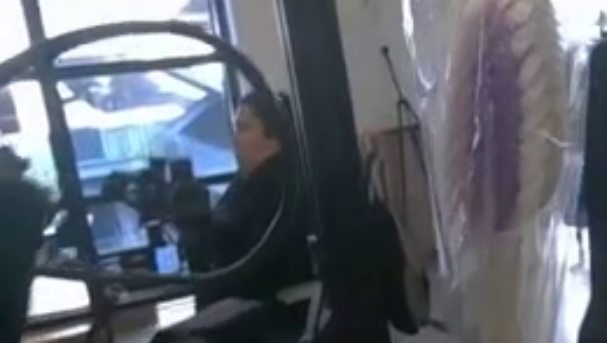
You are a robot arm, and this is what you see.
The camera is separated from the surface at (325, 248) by 0.562 m.
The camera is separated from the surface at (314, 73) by 0.557 m.
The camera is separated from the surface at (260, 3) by 4.422 m.
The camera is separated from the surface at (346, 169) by 0.563 m.
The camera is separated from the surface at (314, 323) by 0.567 m.
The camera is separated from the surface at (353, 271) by 0.566 m.
